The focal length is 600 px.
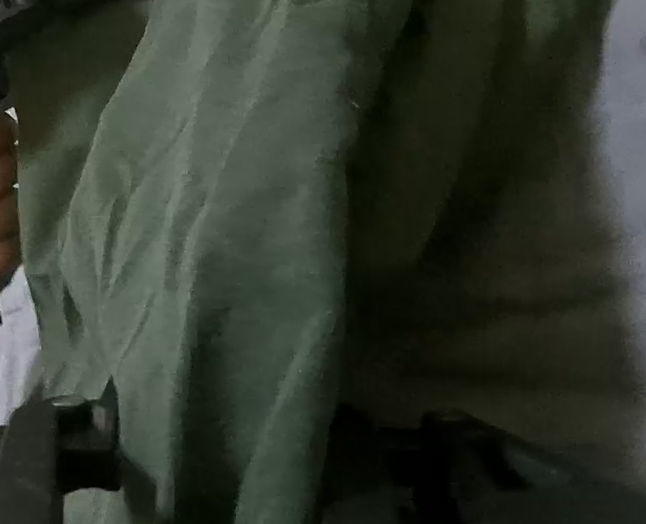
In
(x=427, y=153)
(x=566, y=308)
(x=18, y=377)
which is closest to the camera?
(x=427, y=153)

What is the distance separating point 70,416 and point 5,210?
6.96 inches

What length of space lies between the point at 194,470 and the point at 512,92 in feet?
0.397

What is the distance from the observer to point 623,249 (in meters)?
0.136

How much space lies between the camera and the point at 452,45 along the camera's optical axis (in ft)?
0.403

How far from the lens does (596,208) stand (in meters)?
0.143

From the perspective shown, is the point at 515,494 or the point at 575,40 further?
the point at 575,40

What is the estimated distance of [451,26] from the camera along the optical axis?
123mm

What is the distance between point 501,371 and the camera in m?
0.150

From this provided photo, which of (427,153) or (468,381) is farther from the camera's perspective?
(468,381)

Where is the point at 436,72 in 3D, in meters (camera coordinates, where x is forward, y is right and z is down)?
(0.121, 0.025, -0.039)

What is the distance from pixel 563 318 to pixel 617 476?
0.041 meters

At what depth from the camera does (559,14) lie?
0.142 meters

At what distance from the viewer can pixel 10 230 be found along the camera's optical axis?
238 millimetres

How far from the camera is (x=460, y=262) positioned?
164 mm

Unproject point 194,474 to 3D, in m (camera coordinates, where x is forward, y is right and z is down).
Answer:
(0.084, -0.018, 0.032)

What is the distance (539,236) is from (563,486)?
9.0 centimetres

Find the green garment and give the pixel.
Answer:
(279, 95)
